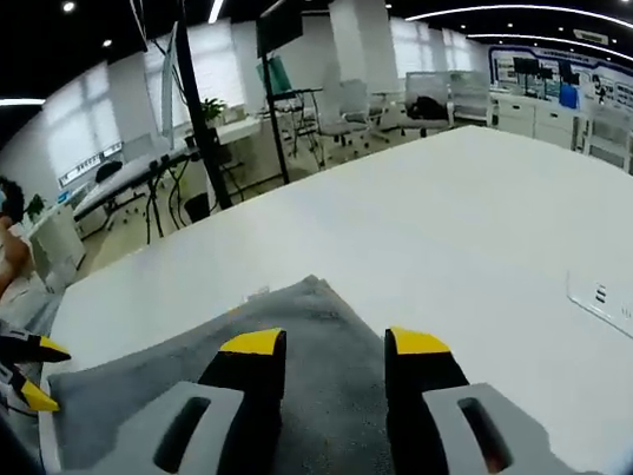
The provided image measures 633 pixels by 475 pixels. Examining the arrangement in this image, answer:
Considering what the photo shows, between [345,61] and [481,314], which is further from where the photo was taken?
[345,61]

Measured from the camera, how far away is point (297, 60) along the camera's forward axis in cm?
365.0

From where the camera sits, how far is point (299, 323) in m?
0.197

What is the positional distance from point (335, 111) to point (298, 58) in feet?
5.678

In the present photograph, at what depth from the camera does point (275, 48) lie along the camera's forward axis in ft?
4.039

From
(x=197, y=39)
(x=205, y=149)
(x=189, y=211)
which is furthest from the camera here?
(x=197, y=39)

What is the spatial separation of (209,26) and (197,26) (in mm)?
223

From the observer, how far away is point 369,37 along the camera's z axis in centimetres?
295.1

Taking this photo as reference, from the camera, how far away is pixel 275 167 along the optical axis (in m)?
2.864

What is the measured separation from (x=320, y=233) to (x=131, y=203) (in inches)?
190.24

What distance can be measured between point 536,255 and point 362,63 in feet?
13.236

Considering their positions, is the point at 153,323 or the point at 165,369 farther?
the point at 153,323

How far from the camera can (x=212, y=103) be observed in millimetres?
2348

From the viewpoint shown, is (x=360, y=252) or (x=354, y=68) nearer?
(x=360, y=252)

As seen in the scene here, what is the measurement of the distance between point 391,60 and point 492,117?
251.8 cm

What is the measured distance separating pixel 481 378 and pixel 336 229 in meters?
0.230

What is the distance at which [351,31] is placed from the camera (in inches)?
114.46

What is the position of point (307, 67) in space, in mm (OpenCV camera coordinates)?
(-202, -3055, 3753)

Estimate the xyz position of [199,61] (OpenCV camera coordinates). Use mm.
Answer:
(-2065, -2958, 3146)

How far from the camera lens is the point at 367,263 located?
243 mm

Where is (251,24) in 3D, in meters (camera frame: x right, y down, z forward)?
(-1.253, -3.847, 3.186)

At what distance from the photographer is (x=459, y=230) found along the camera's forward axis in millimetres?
252

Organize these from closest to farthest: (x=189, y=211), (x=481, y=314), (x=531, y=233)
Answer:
(x=481, y=314) < (x=531, y=233) < (x=189, y=211)
